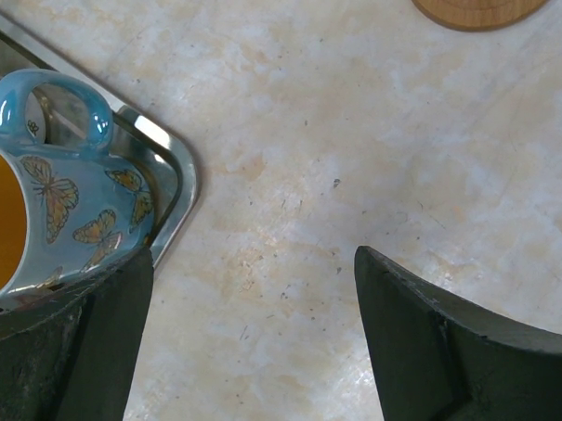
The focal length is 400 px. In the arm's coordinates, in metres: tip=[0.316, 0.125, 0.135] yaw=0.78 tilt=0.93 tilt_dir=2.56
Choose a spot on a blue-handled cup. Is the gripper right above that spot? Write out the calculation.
Blue-handled cup: pixel (27, 211)
Where the gripper would land: (306, 237)
Gap right in the picture ≈ -0.112 m
Gap up in the picture ≈ 0.016 m
Picture right, in the arm's axes = (cos(yaw), sin(yaw)) = (cos(0.78), sin(0.78)) = (0.711, 0.703)
Picture up, in the arm's axes = (-sin(yaw), cos(yaw)) = (-0.703, 0.711)
Move = gap right × picture right + gap up × picture up = -0.112 × (0.711, 0.703) + 0.016 × (-0.703, 0.711) = (-0.091, -0.067) m
Target = tip + move = (0.316, 0.125) + (-0.091, -0.067) = (0.225, 0.058) m
Distance to move = √((-0.091)² + (-0.067)²) = 0.113 m
Lined up (within 0.02 m)? 0.113 ≥ 0.02, so no
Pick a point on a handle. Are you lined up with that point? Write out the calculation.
Handle: pixel (16, 86)
Where the gripper would land: (306, 237)
Gap right in the picture ≈ -0.134 m
Gap up in the picture ≈ 0.081 m
Picture right, in the arm's axes = (cos(yaw), sin(yaw)) = (cos(0.78), sin(0.78)) = (0.711, 0.703)
Picture up, in the arm's axes = (-sin(yaw), cos(yaw)) = (-0.703, 0.711)
Move = gap right × picture right + gap up × picture up = -0.134 × (0.711, 0.703) + 0.081 × (-0.703, 0.711) = (-0.152, -0.037) m
Target = tip + move = (0.316, 0.125) + (-0.152, -0.037) = (0.164, 0.088) m
Distance to move = √((-0.152)² + (-0.037)²) = 0.156 m
Lined up (within 0.02 m)? 0.156 ≥ 0.02, so no
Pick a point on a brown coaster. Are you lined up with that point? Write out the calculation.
Brown coaster: pixel (470, 3)
Where the gripper would land: (306, 237)
Gap right in the picture ≈ 0.099 m
Gap up in the picture ≈ 0.137 m
Picture right, in the arm's axes = (cos(yaw), sin(yaw)) = (cos(0.78), sin(0.78)) = (0.711, 0.703)
Picture up, in the arm's axes = (-sin(yaw), cos(yaw)) = (-0.703, 0.711)
Move = gap right × picture right + gap up × picture up = 0.099 × (0.711, 0.703) + 0.137 × (-0.703, 0.711) = (-0.026, 0.167) m
Target = tip + move = (0.316, 0.125) + (-0.026, 0.167) = (0.290, 0.292) m
Distance to move = √((-0.026)² + 0.167²) = 0.169 m
Lined up (within 0.02 m)? 0.169 ≥ 0.02, so no
